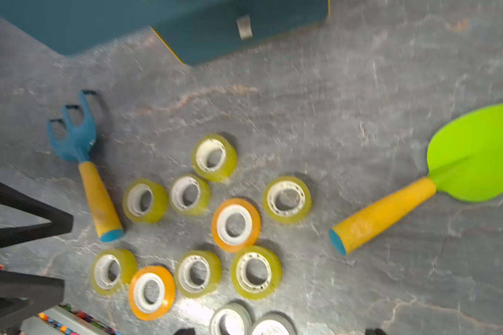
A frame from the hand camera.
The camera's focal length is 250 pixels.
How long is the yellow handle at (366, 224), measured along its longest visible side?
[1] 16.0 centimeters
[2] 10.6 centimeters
[2] 10.6 centimeters
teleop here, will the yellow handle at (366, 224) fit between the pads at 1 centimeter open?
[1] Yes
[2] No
[2] No
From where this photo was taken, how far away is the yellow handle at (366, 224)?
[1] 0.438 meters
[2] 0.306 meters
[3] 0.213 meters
[3] 0.213 meters
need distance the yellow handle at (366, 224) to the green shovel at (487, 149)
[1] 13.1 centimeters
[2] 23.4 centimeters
[1] 13.1 centimeters
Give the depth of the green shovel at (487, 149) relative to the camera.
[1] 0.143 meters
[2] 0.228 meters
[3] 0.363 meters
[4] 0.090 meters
[2] 0.228 meters
